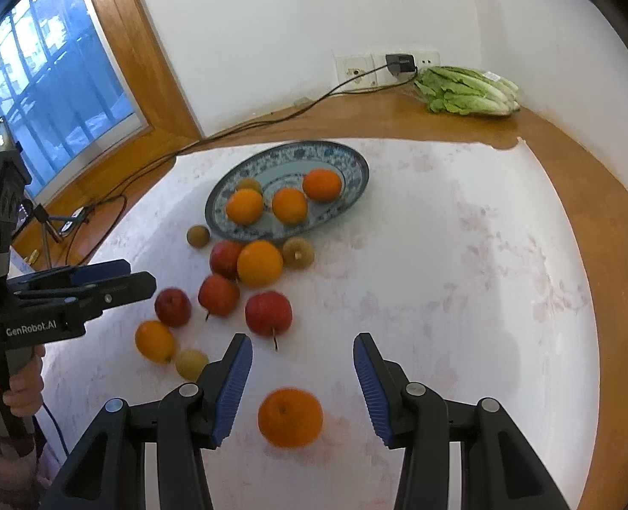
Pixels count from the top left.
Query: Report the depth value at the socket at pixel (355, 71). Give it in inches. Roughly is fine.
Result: I'd estimate 19 in.
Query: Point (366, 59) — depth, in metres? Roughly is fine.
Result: 0.46 m, roughly.
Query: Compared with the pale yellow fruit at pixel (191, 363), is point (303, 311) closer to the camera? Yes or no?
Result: no
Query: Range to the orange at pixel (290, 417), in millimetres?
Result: Close to 111 mm.
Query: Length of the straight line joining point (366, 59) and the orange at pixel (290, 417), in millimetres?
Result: 641 mm
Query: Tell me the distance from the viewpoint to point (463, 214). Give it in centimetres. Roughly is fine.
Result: Somewhere near 21 cm.
